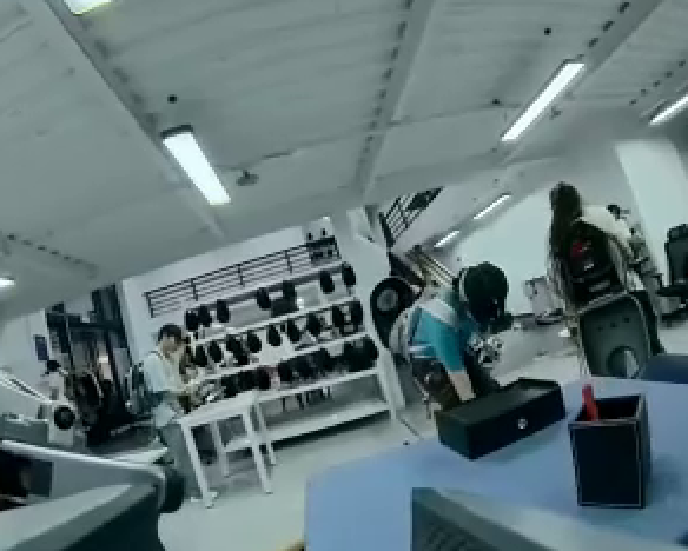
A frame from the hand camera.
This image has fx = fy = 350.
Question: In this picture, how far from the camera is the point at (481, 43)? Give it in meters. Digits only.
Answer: 2.548

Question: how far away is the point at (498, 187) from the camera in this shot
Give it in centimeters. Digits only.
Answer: 518.3

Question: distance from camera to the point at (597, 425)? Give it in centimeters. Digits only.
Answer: 36.5

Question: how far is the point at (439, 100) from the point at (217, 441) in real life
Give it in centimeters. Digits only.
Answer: 393.9

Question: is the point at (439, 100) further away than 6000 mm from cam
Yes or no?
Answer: no

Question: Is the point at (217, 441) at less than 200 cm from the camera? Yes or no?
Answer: no

